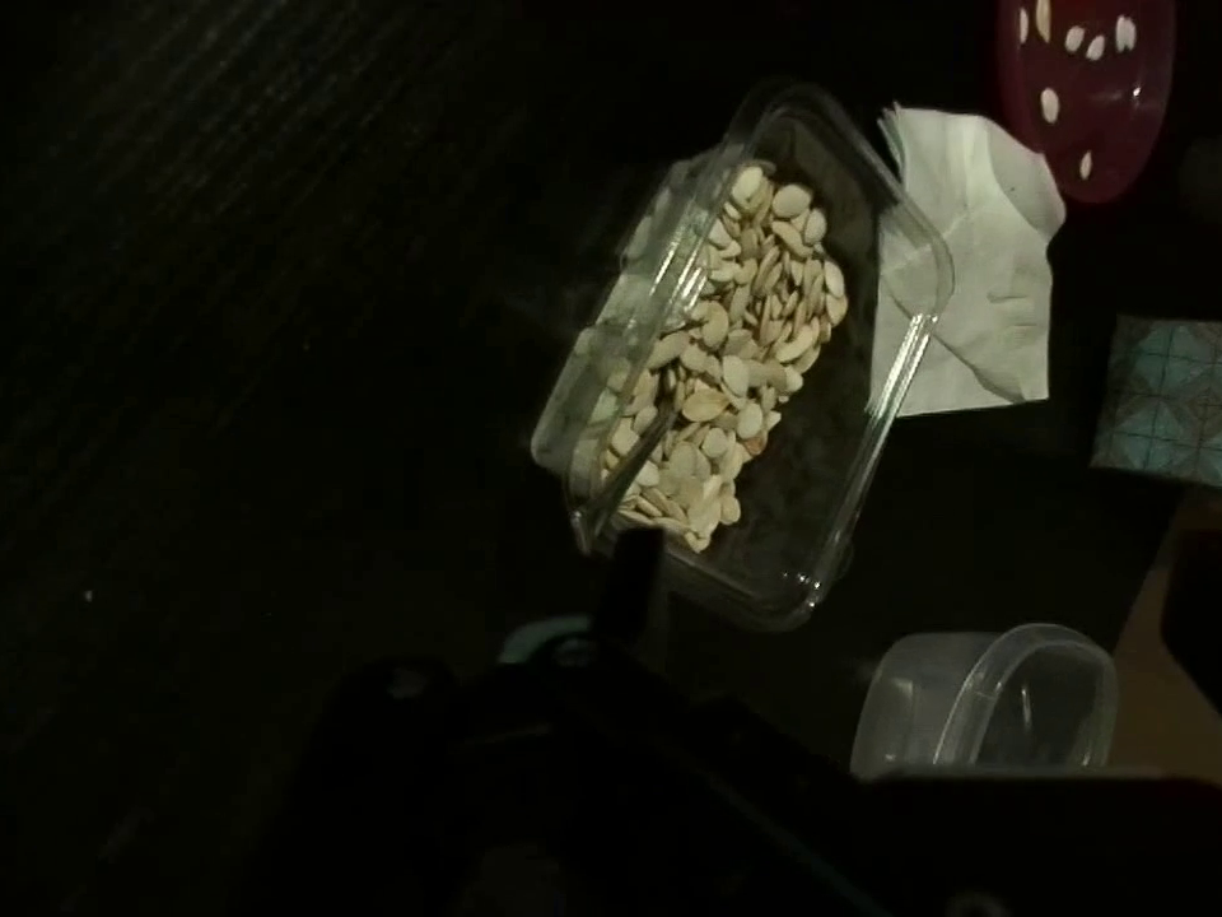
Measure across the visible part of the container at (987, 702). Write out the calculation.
True span ≈ 14.8 cm
Edge pixels: (864, 705), (1117, 693)
Span in the image = √((1117 − 864)² + (705 − 693)²) = 253 px
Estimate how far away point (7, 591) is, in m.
0.245
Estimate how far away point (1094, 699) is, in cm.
53.5
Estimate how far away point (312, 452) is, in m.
0.292
